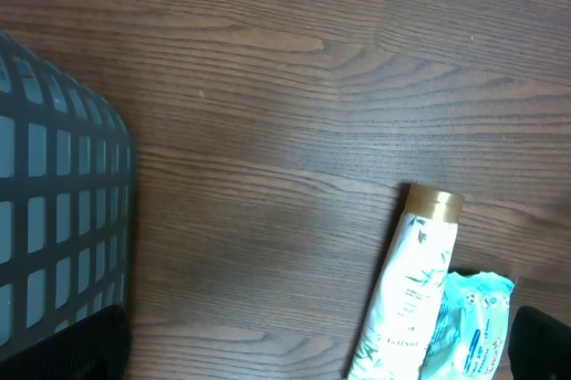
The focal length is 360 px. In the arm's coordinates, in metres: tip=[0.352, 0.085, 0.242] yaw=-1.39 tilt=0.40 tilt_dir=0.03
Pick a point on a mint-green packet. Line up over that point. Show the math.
Mint-green packet: pixel (464, 354)
Where the gripper would land: (297, 220)
Gap right in the picture ≈ 0.154 m
Gap up in the picture ≈ -0.121 m
Picture right, in the arm's axes = (cos(yaw), sin(yaw)) = (cos(-1.39), sin(-1.39)) = (0.180, -0.984)
Picture up, in the arm's axes = (-sin(yaw), cos(yaw)) = (0.984, 0.180)
Move = gap right * picture right + gap up * picture up = 0.154 * (0.180, -0.984) + (-0.121) * (0.984, 0.180) = (-0.091, -0.173) m
Target = tip + move = (0.352, 0.085) + (-0.091, -0.173) = (0.261, -0.088) m
Distance to move = sqrt((-0.091)^2 + (-0.173)^2) = 0.195 m
Already lined up (within 0.02 m)? 0.195 >= 0.02, so no
